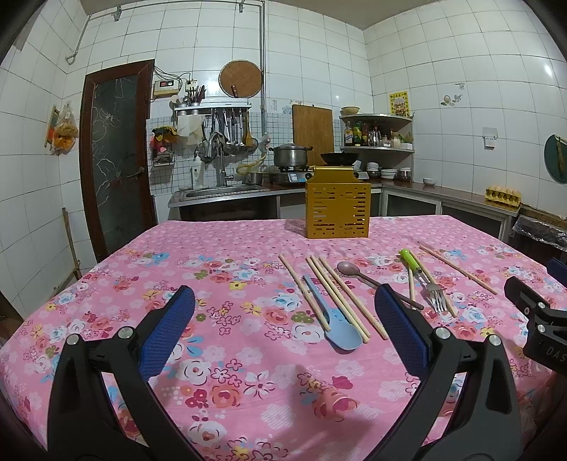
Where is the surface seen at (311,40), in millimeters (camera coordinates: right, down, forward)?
(283, -1876, 1620)

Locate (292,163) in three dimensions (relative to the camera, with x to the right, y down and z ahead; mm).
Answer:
(66, -433, 1481)

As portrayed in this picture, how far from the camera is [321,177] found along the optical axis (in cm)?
54.5

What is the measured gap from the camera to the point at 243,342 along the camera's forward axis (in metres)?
0.206

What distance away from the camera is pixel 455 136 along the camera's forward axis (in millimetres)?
1340

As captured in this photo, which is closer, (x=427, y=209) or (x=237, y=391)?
(x=237, y=391)

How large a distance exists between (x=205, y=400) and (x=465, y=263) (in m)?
0.472

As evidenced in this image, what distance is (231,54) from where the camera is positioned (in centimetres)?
138.9

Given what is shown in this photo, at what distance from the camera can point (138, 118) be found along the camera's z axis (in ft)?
4.106

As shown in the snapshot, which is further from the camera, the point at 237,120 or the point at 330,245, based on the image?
the point at 237,120

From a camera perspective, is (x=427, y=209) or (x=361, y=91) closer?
(x=427, y=209)

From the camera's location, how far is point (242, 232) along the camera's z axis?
0.568 m

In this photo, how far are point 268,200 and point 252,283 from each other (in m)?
1.024

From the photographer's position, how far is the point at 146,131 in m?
1.309

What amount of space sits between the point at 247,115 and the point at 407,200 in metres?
1.371

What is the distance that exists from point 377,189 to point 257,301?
1.575m

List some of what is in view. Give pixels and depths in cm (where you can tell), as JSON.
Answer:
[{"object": "green-handled fork", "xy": [424, 278], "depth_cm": 29.8}, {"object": "yellow slotted utensil holder", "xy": [337, 207], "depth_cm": 49.2}, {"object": "light blue spoon", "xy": [335, 325], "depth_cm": 22.6}, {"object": "brown spoon", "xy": [369, 277], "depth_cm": 32.7}, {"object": "sink", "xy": [220, 192]}]

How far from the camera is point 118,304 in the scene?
243 mm
